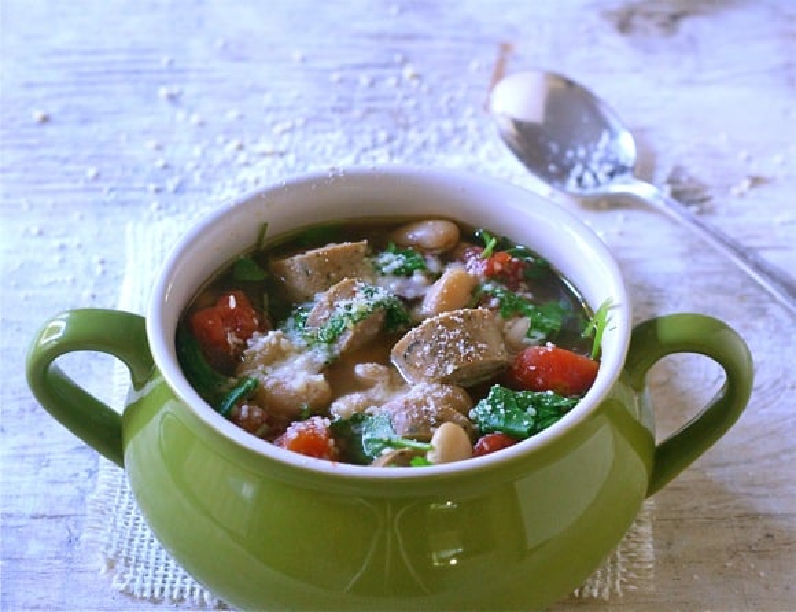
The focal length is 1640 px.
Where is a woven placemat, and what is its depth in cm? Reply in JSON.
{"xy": [165, 574], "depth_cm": 43.8}
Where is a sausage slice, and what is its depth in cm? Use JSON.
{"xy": [452, 349], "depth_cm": 42.0}
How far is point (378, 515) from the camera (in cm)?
37.7
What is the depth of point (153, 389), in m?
0.405
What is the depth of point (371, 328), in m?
0.434
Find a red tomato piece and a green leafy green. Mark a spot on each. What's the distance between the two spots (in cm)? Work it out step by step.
Red tomato piece: pixel (552, 371), depth ≈ 41.5 cm
Green leafy green: pixel (519, 412), depth ≈ 40.2 cm
Difference across the image ≈ 1.3 cm
Depth difference = 41.5 - 40.2 = 1.3 cm
Distance = √(difference across the image² + depth difference²) = √(1.3² + 1.3²) = 1.8 cm
